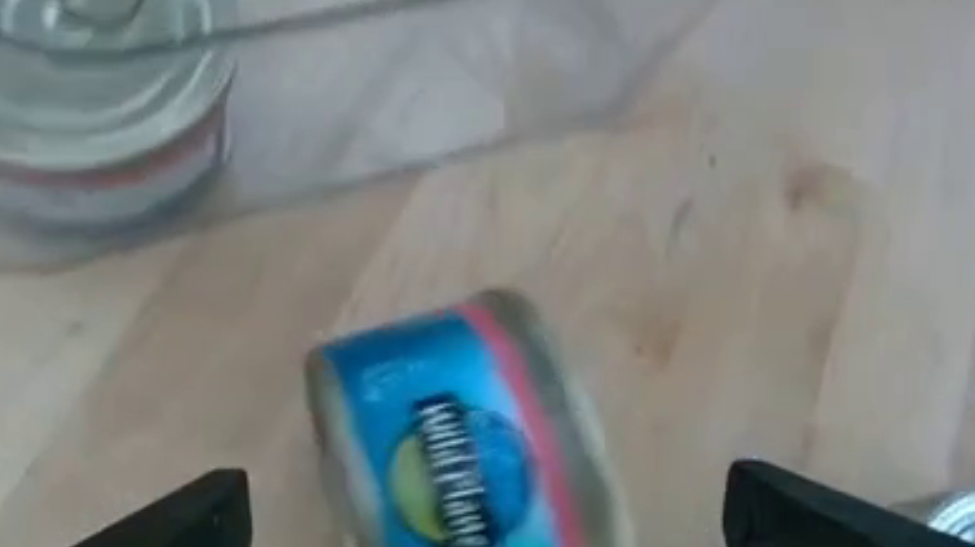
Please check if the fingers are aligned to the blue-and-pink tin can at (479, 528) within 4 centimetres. Yes.
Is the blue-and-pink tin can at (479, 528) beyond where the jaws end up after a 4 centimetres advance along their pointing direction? No.
